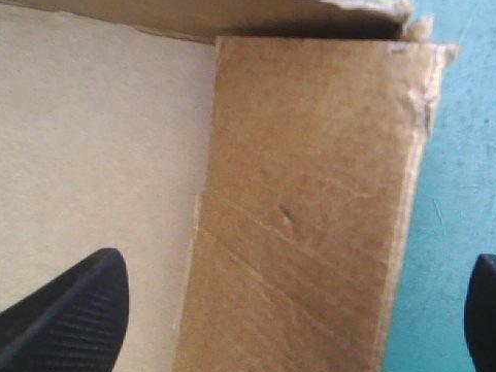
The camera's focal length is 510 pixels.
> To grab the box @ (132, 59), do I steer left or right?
left
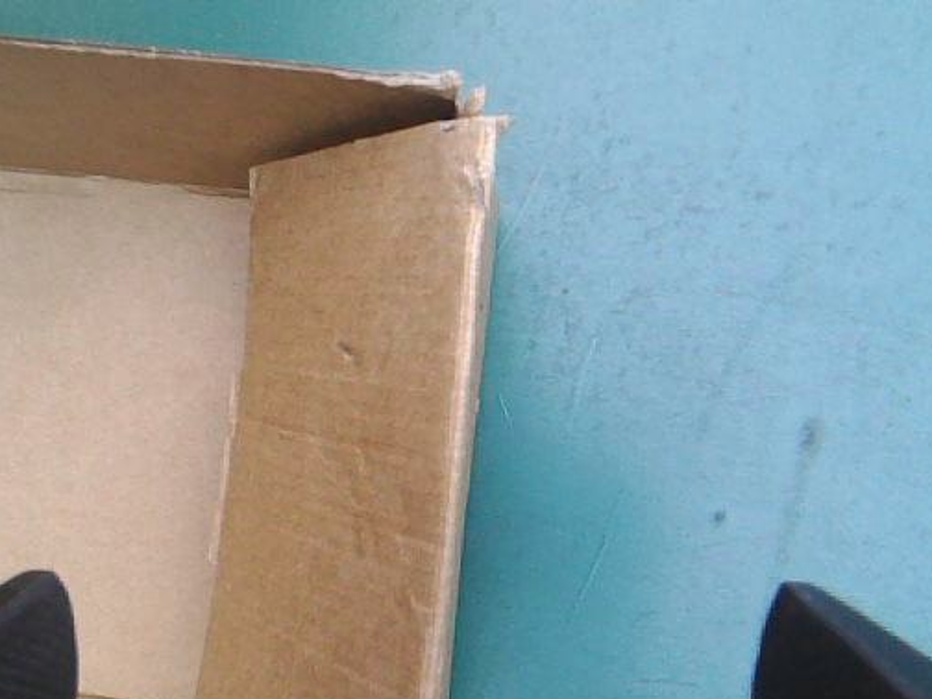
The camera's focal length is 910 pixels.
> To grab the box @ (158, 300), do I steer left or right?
left
